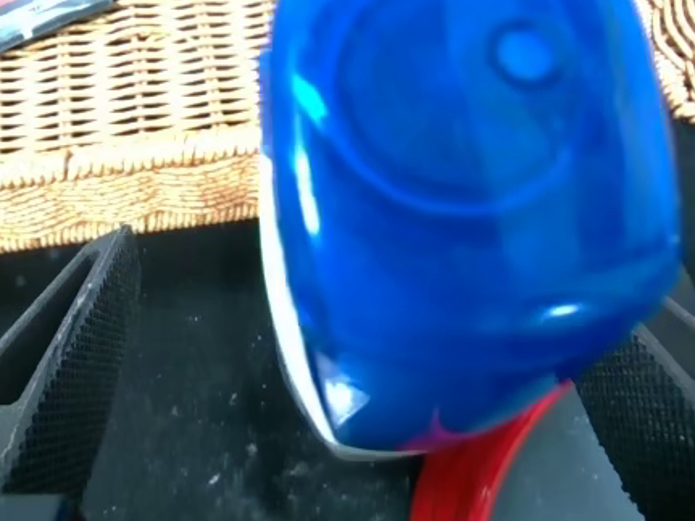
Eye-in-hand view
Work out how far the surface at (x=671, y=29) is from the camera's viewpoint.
About 23.1 centimetres.
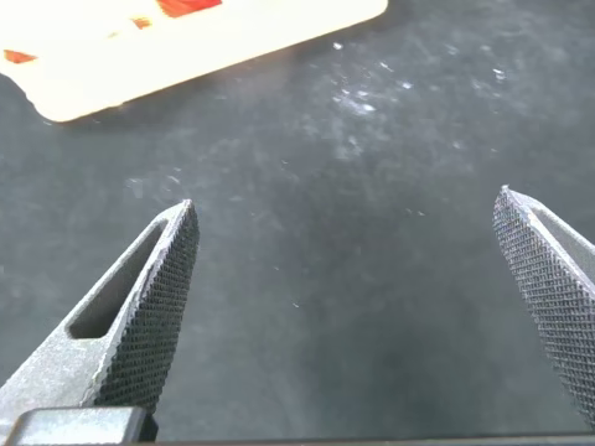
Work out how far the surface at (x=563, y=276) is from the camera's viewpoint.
About 8.8 centimetres.
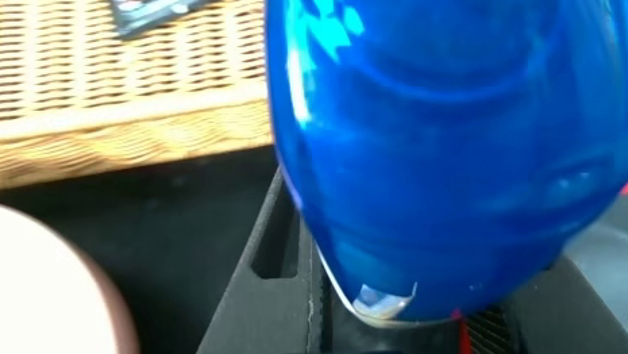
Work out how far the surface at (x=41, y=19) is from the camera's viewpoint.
About 26.6 centimetres.
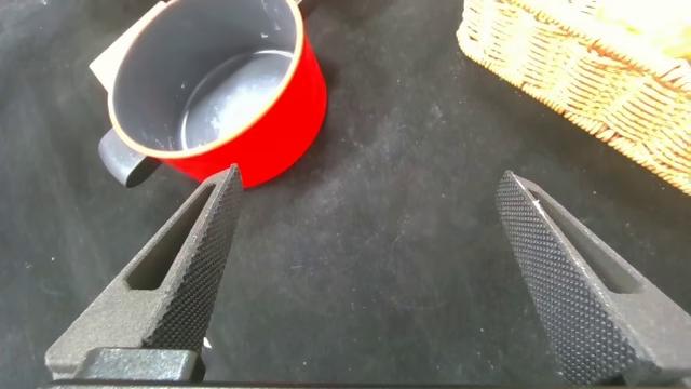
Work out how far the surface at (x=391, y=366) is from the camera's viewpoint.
About 19.9 centimetres.
